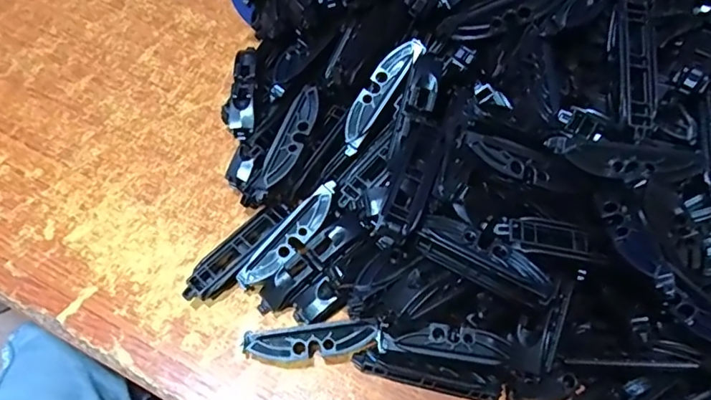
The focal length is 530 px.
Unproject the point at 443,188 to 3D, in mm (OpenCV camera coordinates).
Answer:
(46, -6, 279)

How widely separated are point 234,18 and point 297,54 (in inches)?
4.67

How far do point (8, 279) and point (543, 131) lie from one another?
1.053ft

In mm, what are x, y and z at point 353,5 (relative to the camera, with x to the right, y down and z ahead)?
(-1, -128, 351)

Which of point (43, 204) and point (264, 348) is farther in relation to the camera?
point (43, 204)

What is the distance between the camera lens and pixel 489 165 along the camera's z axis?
280mm

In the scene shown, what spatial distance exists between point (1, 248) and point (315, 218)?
7.74 inches

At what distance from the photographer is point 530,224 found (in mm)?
272

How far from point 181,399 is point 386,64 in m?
0.229

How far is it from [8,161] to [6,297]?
0.098 metres

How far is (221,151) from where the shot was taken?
1.230ft

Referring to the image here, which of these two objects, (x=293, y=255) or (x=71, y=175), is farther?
(x=71, y=175)

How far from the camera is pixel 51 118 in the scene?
1.245ft

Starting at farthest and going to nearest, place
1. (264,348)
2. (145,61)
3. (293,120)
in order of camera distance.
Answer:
(145,61) → (293,120) → (264,348)

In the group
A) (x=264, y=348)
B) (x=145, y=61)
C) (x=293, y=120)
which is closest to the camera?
(x=264, y=348)

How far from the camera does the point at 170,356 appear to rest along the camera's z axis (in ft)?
1.004

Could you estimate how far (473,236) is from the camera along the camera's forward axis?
0.269 m

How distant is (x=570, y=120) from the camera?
285 mm

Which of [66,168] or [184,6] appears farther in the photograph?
[184,6]

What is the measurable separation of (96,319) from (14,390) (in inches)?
9.27

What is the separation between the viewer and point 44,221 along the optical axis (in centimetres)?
33.9

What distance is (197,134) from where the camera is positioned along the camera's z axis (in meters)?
0.380

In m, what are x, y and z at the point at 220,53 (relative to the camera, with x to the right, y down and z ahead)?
(-0.106, -0.115, 0.418)
